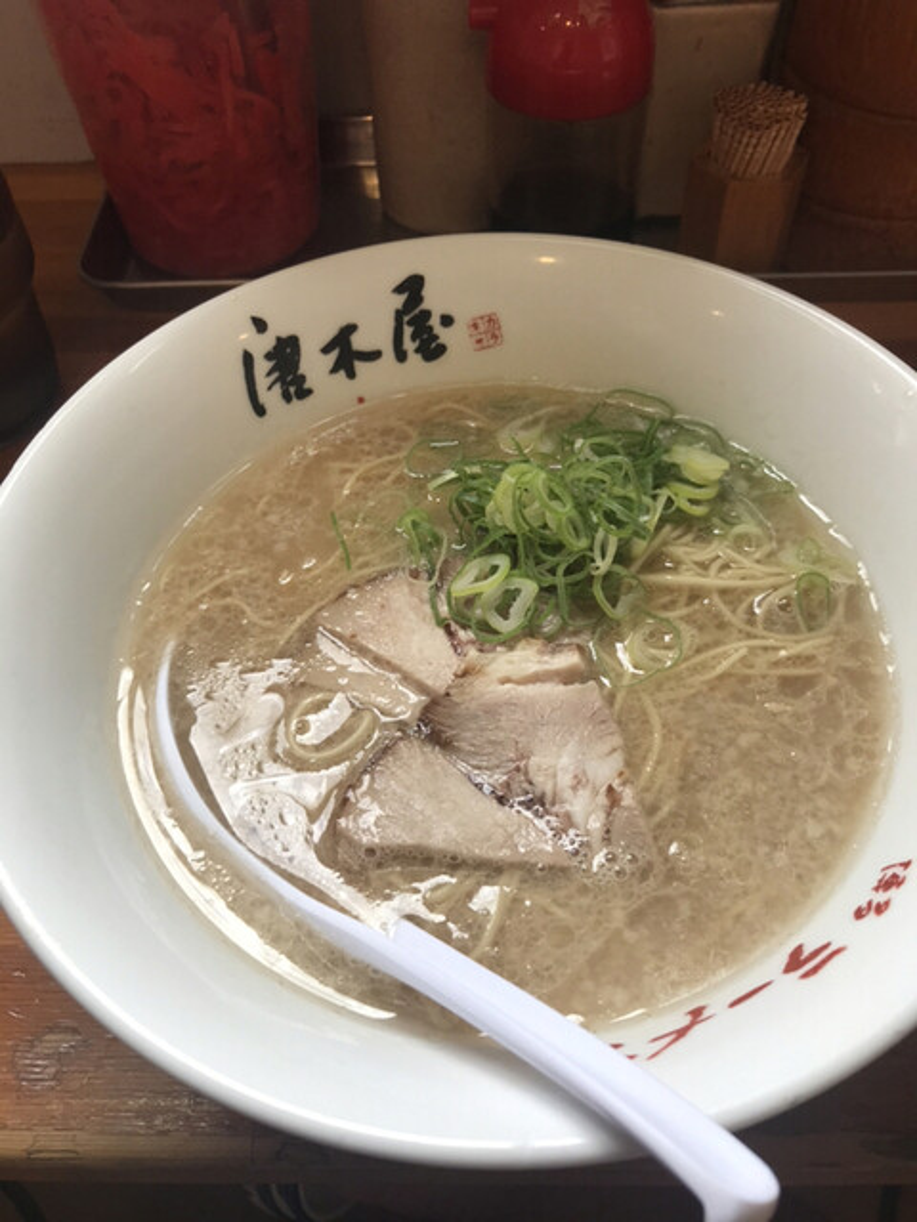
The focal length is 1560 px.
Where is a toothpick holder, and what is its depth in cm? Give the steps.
Pixel: (740, 214)
Edge pixels: (679, 233), (797, 195)
Span in pixels = √((797 - 679)² + (233 - 195)²) = 124 px
Actual span ≈ 4.0 cm
Distance from the camera = focal length × actual span / span in pixels = 1560 × 4.0 / 124 = 50.3 cm
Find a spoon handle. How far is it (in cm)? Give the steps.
Pixel: (593, 1077)
Edge pixels: (394, 932), (776, 1203)
Span in pixels = √((776 - 394)² + (1203 - 932)²) = 468 px
Actual span ≈ 9.3 cm
Distance from the camera = focal length × actual span / span in pixels = 1560 × 9.3 / 468 = 31.0 cm
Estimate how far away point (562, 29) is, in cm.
45.5
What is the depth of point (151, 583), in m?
0.45
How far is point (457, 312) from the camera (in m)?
0.48
